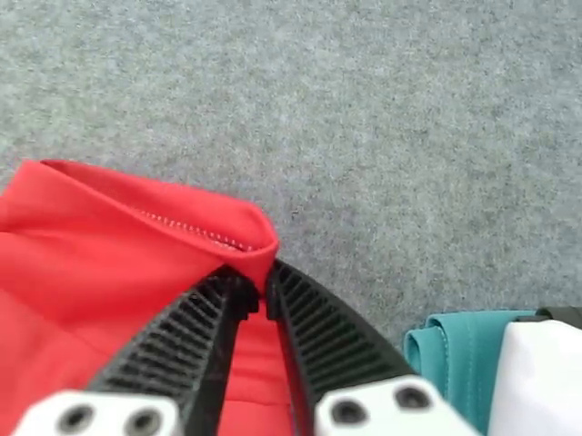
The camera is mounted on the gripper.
From the lens, the surface at x=323, y=276 is about 17 cm away.
The teal shirt @ x=456, y=340 is at a depth of 16 cm.
By my estimate, the surface at x=232, y=278 is 12 cm from the camera.
The straight-line distance between the surface at x=161, y=21 and the teal shirt @ x=456, y=340 is 20 cm.
